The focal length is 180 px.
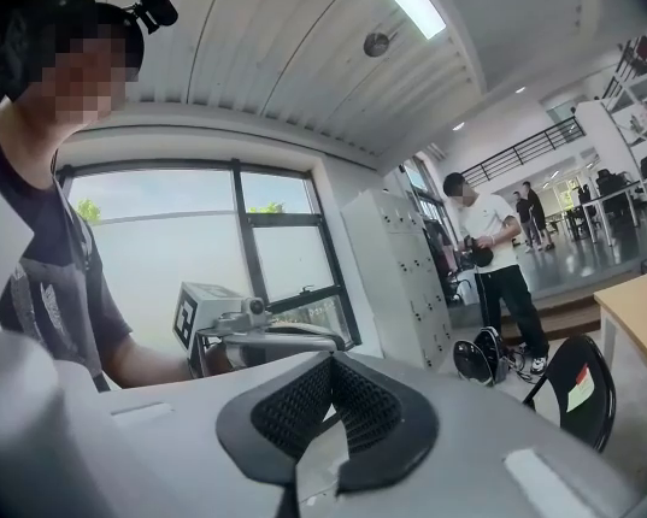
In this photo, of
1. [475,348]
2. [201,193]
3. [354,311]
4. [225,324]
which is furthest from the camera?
[354,311]

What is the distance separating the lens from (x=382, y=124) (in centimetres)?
198.6

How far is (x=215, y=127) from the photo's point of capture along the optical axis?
1.310 meters

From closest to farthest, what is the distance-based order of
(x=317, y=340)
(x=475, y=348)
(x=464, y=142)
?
(x=317, y=340), (x=475, y=348), (x=464, y=142)

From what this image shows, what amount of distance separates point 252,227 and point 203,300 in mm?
1565

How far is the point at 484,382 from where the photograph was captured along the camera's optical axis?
0.862 m

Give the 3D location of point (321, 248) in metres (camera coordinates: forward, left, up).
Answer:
(2.006, 0.028, 0.113)

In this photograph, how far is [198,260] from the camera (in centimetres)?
129.4

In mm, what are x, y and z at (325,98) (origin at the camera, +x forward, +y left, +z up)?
(1490, -6, 1623)

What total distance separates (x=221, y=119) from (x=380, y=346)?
261.3 centimetres

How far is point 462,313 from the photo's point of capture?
2.031 m

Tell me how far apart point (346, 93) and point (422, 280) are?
2052 millimetres

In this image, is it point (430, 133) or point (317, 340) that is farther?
point (430, 133)

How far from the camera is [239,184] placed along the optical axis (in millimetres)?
1610

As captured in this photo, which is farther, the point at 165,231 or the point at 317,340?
the point at 165,231

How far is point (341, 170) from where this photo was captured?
2188 millimetres

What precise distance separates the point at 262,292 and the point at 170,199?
44.57 inches

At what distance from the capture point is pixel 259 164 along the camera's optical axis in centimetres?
183.8

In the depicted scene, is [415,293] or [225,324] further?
[415,293]

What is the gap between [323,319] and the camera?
1.848 m

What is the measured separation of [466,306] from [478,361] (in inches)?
52.95

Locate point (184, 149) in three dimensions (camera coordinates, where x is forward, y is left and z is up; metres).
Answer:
(1.307, 1.277, 0.994)

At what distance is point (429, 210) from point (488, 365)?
471.1 centimetres
